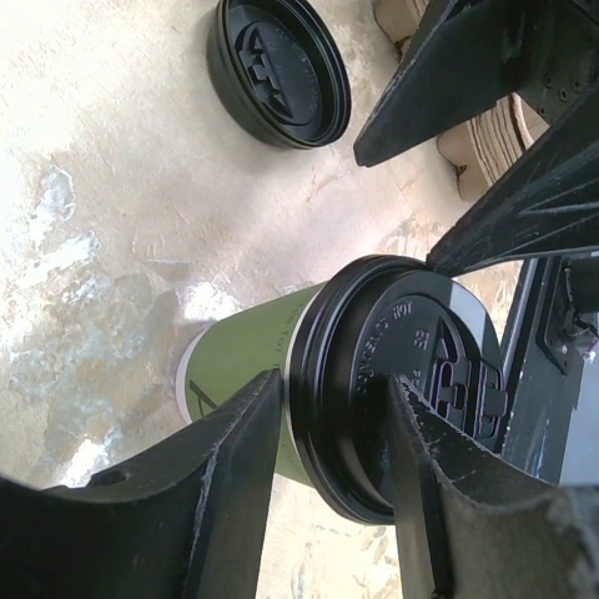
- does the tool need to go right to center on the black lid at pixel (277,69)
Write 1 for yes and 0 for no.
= 0
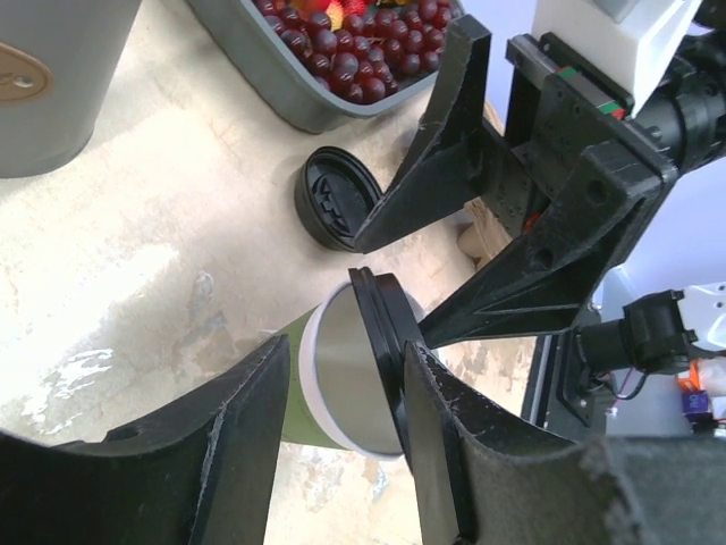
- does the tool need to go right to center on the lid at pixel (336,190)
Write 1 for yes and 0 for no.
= 0
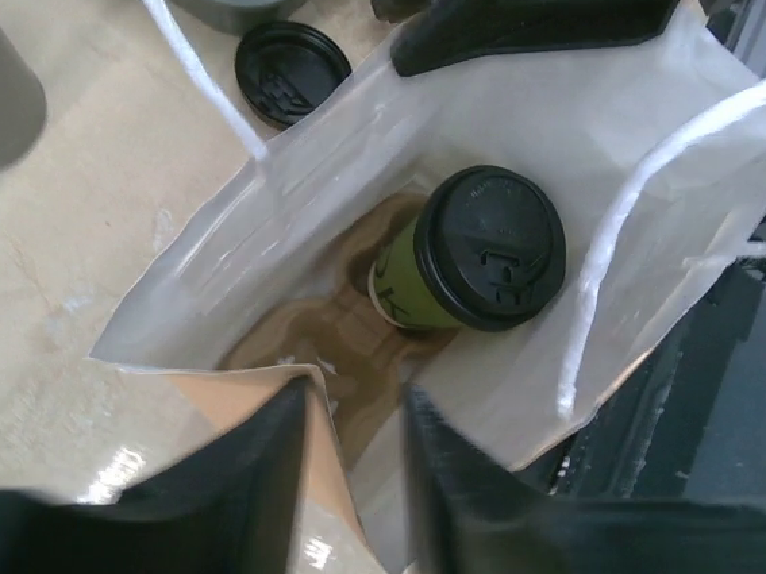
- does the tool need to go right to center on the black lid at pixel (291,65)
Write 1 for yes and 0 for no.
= 0
